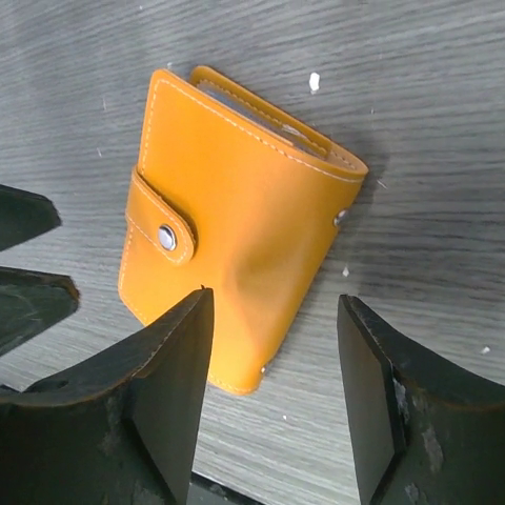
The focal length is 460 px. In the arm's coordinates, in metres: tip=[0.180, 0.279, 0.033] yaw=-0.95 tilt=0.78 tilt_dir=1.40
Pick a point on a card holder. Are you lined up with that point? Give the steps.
Card holder: at (245, 186)
Going straight down, the gripper lands at: (278, 301)
Offset right in the image ≈ -0.009 m
Offset up in the image ≈ 0.039 m
Image right, in the arm's axes = (cos(yaw), sin(yaw)) = (cos(-0.95), sin(-0.95)) = (0.582, -0.813)
Image up, in the arm's axes = (-sin(yaw), cos(yaw)) = (0.813, 0.582)
Move = offset right * image right + offset up * image up = -0.009 * (0.582, -0.813) + 0.039 * (0.813, 0.582) = (0.026, 0.030) m
New position = tip + move = (0.180, 0.279) + (0.026, 0.030) = (0.206, 0.309) m
Distance to move = sqrt(0.026^2 + 0.030^2) = 0.040 m
Lined up (within 0.02 m)? 0.040 >= 0.02, so no
